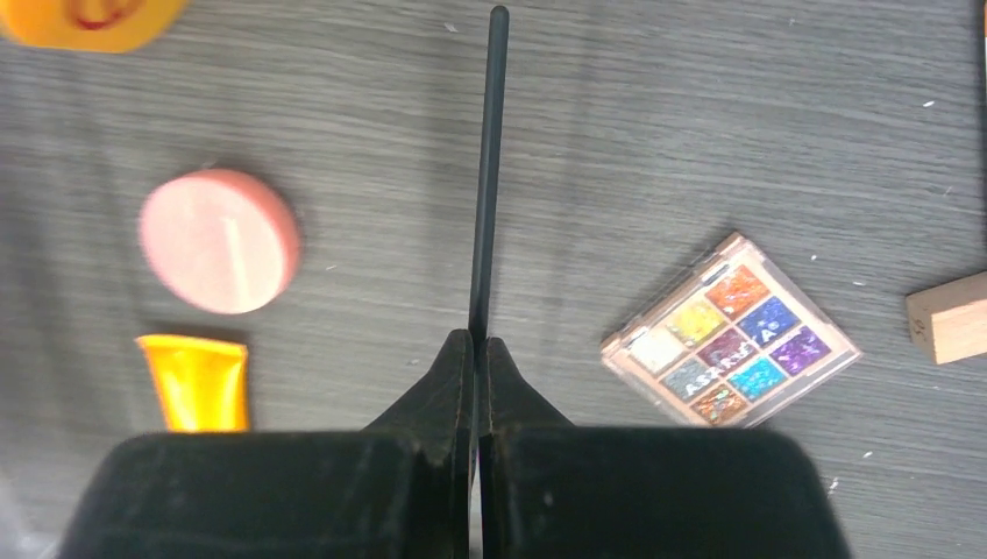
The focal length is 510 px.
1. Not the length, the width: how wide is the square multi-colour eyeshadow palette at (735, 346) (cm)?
7.3 cm
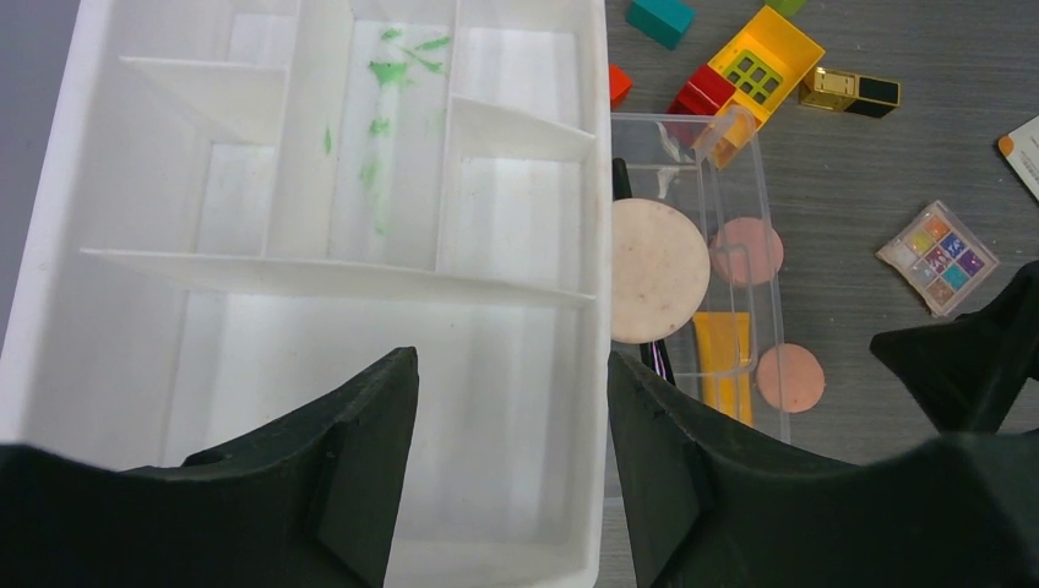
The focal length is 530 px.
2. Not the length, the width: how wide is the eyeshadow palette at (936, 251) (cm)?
7.1 cm
